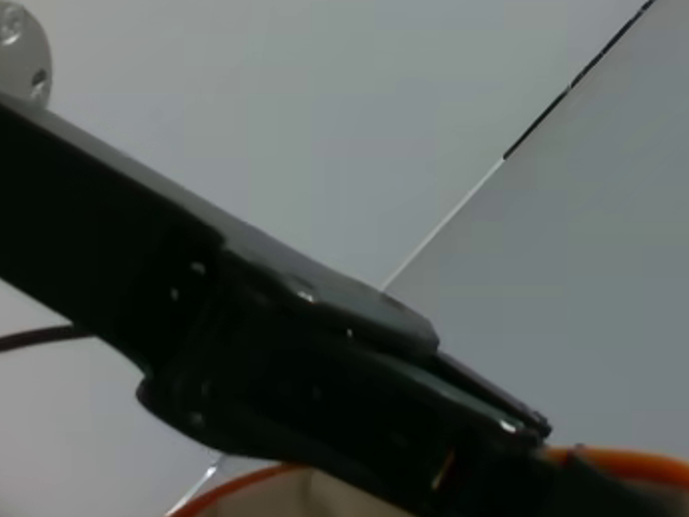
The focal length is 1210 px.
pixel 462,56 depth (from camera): 804 millimeters
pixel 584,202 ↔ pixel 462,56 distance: 128 millimeters
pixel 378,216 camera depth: 833 millimeters
